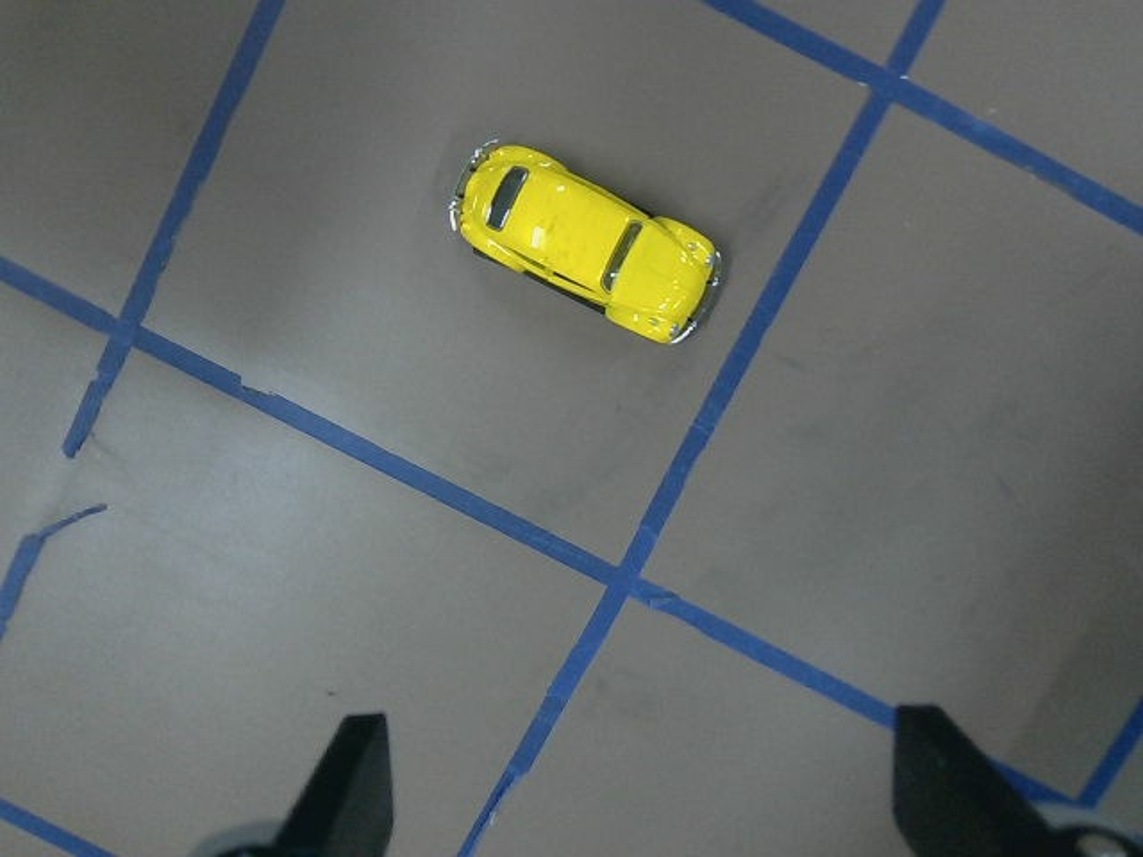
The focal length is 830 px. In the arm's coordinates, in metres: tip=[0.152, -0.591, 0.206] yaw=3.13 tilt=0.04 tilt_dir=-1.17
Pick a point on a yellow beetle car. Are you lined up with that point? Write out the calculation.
Yellow beetle car: pixel (525, 213)
Where the gripper would land: (612, 523)
Gap right in the image ≈ -0.033 m
Gap up in the image ≈ 0.131 m
Image right, in the arm's axes = (cos(yaw), sin(yaw)) = (cos(3.13), sin(3.13)) = (-1.000, 0.012)
Image up, in the arm's axes = (-sin(yaw), cos(yaw)) = (-0.012, -1.000)
Move = gap right · image right + gap up · image up = -0.033 · (-1.000, 0.012) + 0.131 · (-0.012, -1.000) = (0.031, -0.131) m
New position = tip + move = (0.152, -0.591) + (0.031, -0.131) = (0.183, -0.722) m
Distance to move = √(0.031² + (-0.131)²) = 0.135 m
Lined up (within 0.02 m)? 0.135 ≥ 0.02, so no
